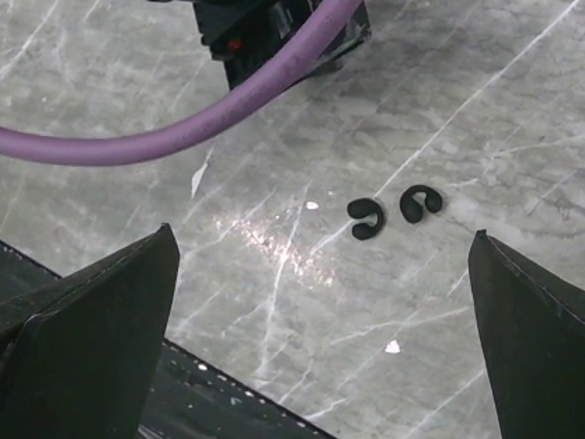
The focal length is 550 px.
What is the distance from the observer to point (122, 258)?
12.7 cm

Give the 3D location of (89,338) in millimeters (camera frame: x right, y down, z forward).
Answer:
(-37, 21, 105)

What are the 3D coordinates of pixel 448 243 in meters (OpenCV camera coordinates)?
(0.099, 0.015, 0.346)

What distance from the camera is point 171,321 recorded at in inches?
16.24

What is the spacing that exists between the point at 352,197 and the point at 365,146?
1.36 inches

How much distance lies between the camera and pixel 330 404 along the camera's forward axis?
1.233 feet

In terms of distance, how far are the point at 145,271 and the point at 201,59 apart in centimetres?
29.6

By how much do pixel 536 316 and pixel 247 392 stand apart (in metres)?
0.323

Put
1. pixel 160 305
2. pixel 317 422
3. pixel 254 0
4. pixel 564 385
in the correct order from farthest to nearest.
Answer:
1. pixel 317 422
2. pixel 254 0
3. pixel 160 305
4. pixel 564 385

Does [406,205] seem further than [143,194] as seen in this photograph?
No

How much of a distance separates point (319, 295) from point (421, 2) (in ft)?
0.673

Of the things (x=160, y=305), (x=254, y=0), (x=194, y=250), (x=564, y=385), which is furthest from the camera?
(x=194, y=250)

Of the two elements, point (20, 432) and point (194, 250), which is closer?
point (20, 432)

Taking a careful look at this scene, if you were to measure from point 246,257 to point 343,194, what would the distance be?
0.082 meters

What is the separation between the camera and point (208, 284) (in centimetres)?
40.2

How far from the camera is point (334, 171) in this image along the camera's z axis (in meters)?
0.368

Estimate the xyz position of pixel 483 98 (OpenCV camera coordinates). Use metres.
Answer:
(0.120, -0.076, 0.335)

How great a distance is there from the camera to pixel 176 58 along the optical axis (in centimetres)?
40.3

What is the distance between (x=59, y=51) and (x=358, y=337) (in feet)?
1.032

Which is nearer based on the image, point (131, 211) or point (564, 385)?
point (564, 385)

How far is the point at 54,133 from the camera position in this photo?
1.448 ft

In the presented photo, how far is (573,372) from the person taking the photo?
0.081m

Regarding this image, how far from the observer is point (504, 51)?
0.329 metres
